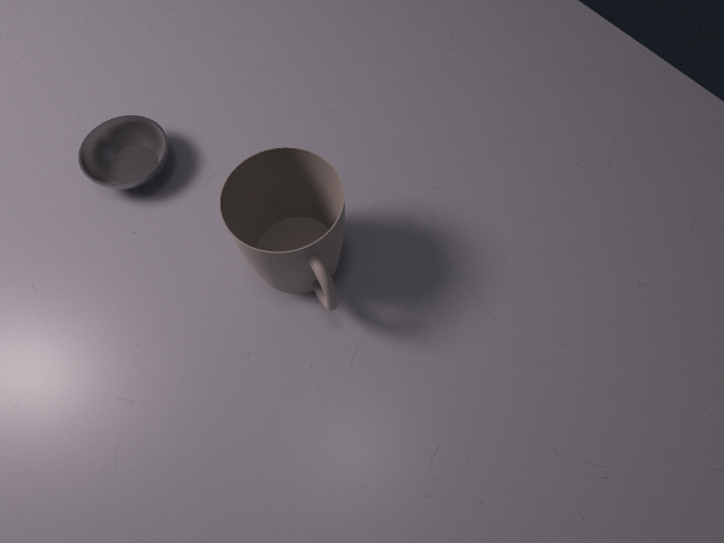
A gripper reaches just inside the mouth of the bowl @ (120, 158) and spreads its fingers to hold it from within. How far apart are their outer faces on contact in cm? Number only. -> 8.1
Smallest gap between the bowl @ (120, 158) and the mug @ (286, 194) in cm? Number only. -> 11.3
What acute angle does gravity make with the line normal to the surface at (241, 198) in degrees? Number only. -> 87
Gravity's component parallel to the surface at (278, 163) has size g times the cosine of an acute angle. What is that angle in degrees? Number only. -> 2
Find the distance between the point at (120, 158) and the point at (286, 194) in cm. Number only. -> 19.5
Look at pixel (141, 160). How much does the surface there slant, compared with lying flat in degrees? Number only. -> 0
